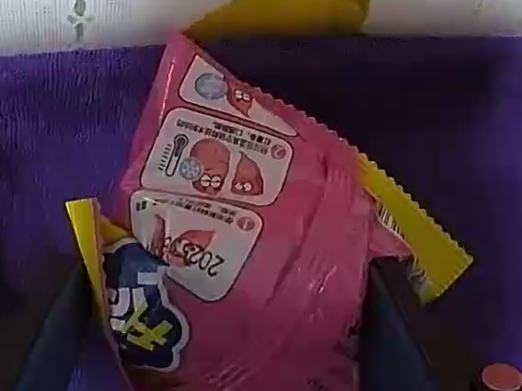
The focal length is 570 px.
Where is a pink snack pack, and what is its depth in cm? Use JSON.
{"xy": [236, 282], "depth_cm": 10.1}
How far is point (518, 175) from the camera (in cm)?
20.2
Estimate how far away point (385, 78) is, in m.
0.178
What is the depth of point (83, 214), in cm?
11.1
